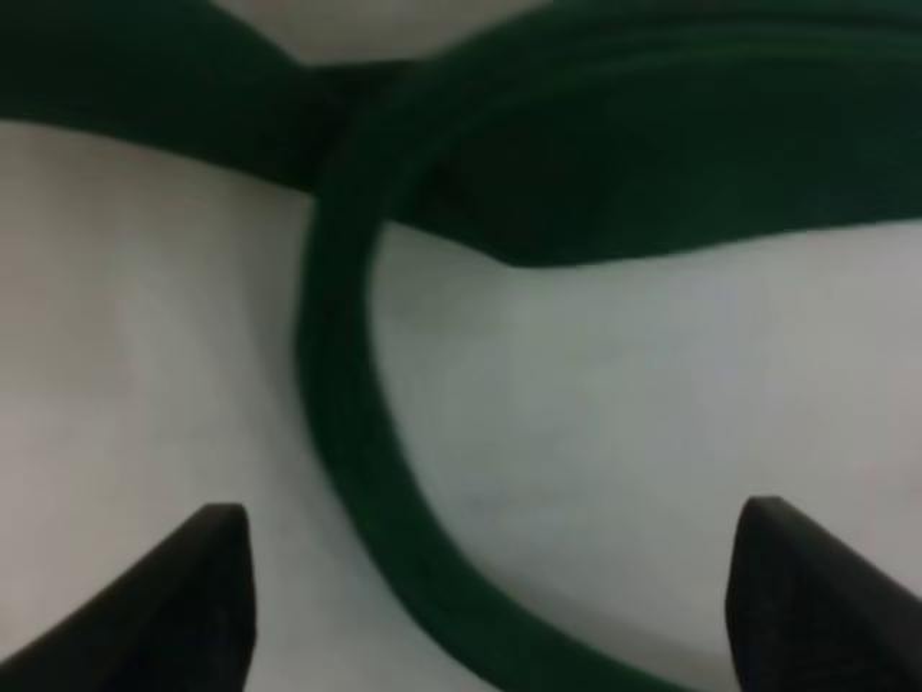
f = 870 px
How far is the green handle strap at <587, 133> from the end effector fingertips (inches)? That's about 3 in.
